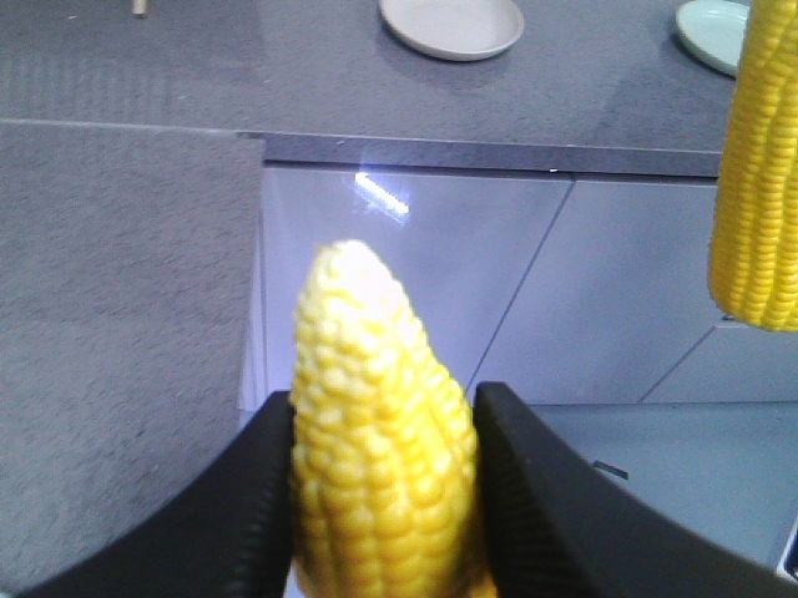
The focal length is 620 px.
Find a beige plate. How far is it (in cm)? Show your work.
Location: (451, 25)
Edges: (390, 31), (523, 31)
Size in pixels = 523 − 390 = 133 px
Real size ≈ 18.6 cm
Depth = focal length × real size / size in pixels = 620 × 18.6 / 133 = 86.7 cm
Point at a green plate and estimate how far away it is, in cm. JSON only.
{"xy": [713, 31], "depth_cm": 100.3}
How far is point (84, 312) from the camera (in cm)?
55.4
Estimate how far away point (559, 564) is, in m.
0.070
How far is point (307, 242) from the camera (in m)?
0.910
